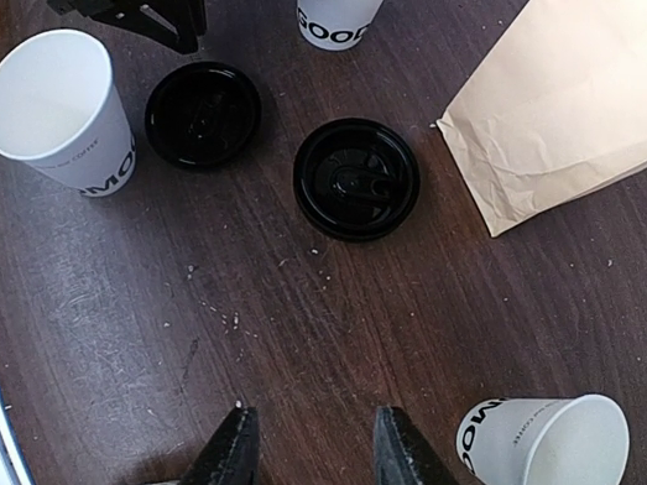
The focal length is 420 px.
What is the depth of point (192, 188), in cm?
30.8
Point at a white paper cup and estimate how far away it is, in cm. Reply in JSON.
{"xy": [53, 118], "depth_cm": 19.6}
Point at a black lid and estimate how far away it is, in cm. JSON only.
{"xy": [356, 171], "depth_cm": 30.9}
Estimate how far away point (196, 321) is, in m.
0.28
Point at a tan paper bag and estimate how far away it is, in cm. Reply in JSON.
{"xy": [584, 93], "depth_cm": 19.0}
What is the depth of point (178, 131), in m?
0.30
